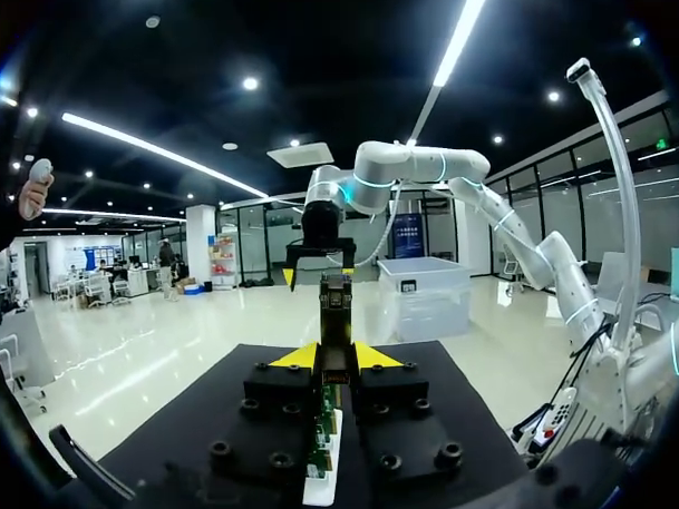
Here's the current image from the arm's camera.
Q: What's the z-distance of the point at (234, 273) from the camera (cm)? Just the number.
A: 567
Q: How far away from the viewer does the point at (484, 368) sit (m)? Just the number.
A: 1.58
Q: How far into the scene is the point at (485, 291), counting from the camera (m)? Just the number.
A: 4.07
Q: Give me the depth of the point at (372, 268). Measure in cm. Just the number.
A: 553
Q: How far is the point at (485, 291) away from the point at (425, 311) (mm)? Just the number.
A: 2738
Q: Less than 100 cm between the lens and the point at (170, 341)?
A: No
